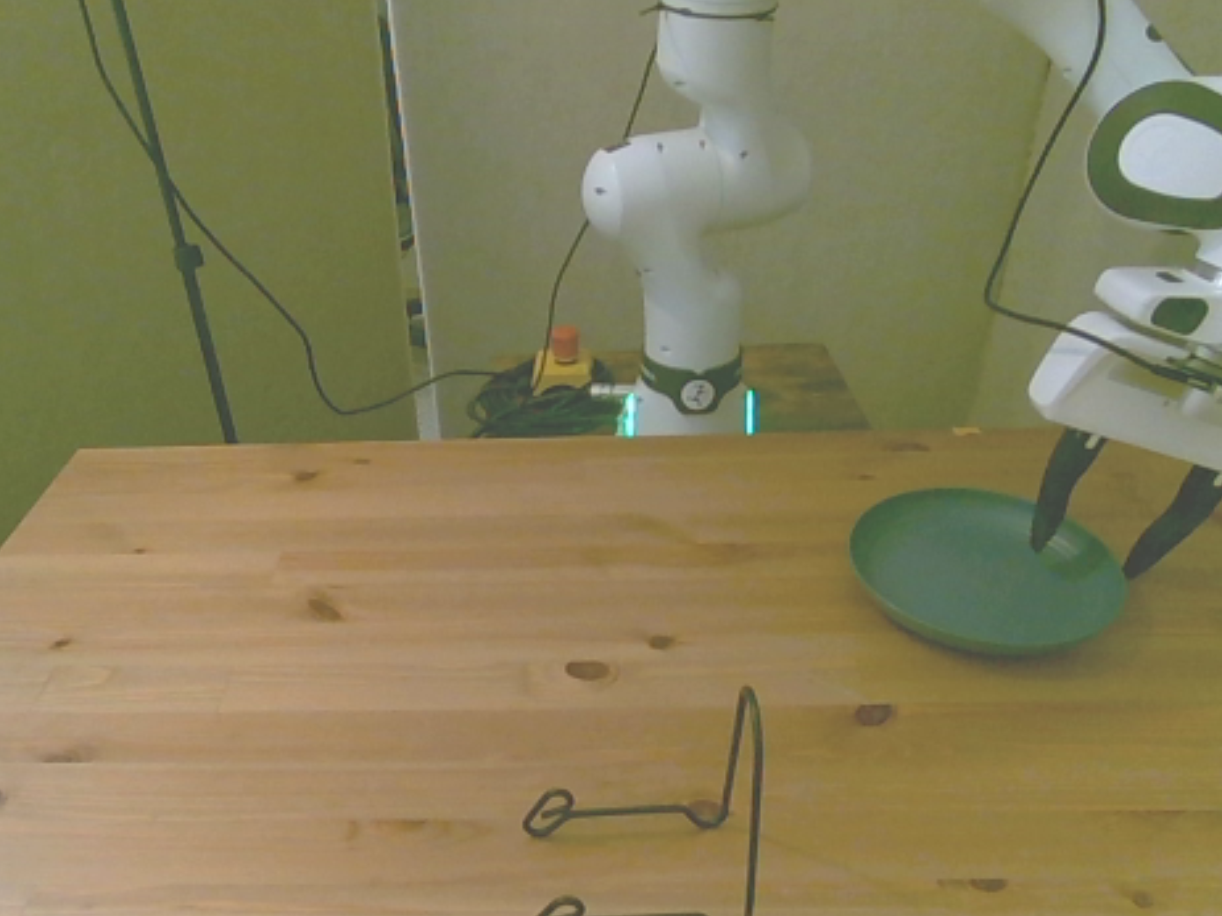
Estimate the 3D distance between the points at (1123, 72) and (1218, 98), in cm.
14.5
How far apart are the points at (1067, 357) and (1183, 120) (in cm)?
15.4
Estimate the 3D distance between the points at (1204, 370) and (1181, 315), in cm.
4.9
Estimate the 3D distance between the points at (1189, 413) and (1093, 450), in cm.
6.1
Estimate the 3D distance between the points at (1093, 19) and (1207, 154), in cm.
18.8
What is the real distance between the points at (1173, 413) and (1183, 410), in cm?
0.7
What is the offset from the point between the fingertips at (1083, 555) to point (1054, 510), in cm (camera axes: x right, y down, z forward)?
-3.6, -3.3, -2.9
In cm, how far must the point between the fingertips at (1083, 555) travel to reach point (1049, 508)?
6.1
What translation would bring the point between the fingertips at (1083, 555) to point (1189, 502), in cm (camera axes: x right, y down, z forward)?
5.7, -3.9, -3.5
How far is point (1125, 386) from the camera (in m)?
0.68
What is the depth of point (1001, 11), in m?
0.76
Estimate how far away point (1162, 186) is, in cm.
64.2
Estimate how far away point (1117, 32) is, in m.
0.74
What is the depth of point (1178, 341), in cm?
65.6
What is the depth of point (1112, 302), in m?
0.67
